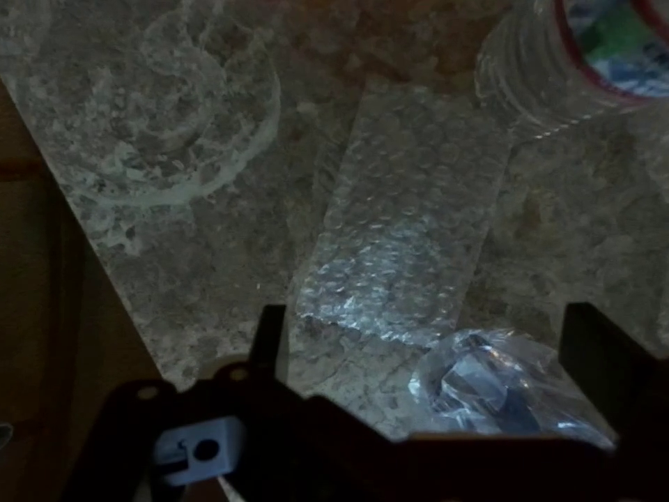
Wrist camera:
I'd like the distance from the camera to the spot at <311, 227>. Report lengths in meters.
Looks like 0.265 m.
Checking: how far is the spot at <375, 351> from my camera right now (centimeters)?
Looks like 27.0 cm.
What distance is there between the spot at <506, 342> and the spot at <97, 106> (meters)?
I'd say 0.234 m.
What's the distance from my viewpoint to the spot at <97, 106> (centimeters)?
That's 25.8 cm.
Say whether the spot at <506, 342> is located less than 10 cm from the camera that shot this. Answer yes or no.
no
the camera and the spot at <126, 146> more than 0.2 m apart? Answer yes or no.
yes
